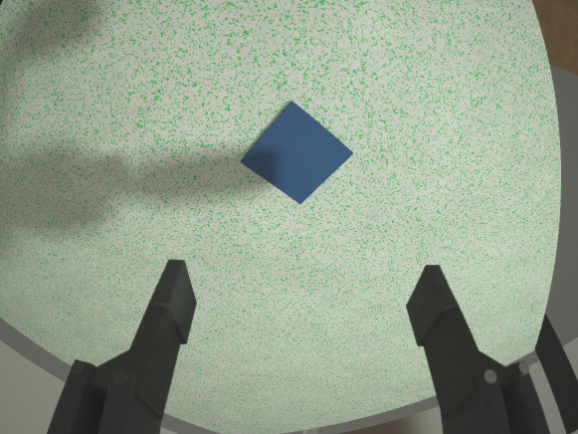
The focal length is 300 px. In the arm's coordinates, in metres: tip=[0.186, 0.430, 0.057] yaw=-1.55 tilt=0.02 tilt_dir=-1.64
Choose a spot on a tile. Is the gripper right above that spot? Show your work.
Tile: pixel (296, 153)
Going straight down, the gripper lands at: (294, 157)
Error right in the picture ≈ 0.001 m
Error up in the picture ≈ 0.003 m
Picture right, in the arm's axes = (cos(yaw), sin(yaw)) = (cos(-1.55), sin(-1.55)) = (0.021, -1.000)
Picture up, in the arm's axes = (-sin(yaw), cos(yaw)) = (1.000, 0.021)
Move = error right × picture right + error up × picture up = 0.001 × (0.021, -1.000) + 0.003 × (1.000, 0.021) = (0.003, -0.001) m
New position = tip + move = (0.186, 0.430) + (0.003, -0.001) = (0.189, 0.429) m
Distance to move = √(0.003² + (-0.001)²) = 0.003 m
Lined up (within 0.02 m)? 0.003 < 0.02, so yes
